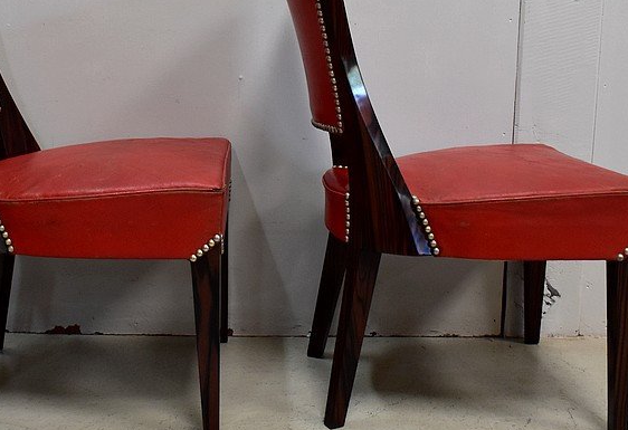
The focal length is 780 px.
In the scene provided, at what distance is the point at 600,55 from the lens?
1.79m

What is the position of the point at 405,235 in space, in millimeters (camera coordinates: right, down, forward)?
(151, 33, 1313)

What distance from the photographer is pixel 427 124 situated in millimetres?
1809

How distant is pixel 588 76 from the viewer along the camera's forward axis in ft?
5.88

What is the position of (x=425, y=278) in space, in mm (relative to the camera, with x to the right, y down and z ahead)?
(265, 152, 1893)

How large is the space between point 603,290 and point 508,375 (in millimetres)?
379

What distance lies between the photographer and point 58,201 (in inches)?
49.4

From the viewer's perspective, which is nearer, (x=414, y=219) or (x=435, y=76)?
(x=414, y=219)

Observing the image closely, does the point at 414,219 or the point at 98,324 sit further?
the point at 98,324

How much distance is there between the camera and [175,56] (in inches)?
68.8

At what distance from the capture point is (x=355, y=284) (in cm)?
140

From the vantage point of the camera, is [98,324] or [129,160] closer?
[129,160]

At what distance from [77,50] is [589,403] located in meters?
1.32

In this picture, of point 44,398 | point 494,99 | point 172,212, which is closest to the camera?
point 172,212

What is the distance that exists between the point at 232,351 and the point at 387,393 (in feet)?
1.27

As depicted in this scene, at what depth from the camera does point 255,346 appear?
1.82 metres

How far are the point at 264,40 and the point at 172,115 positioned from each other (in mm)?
272

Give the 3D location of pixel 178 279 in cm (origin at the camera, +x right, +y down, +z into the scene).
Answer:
(-33, 16, 186)

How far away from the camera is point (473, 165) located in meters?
1.42

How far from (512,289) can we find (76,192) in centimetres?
109

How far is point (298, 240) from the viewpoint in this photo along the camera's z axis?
6.09 ft

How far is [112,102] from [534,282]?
1.06 metres

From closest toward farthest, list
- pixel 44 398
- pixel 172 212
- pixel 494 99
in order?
pixel 172 212
pixel 44 398
pixel 494 99
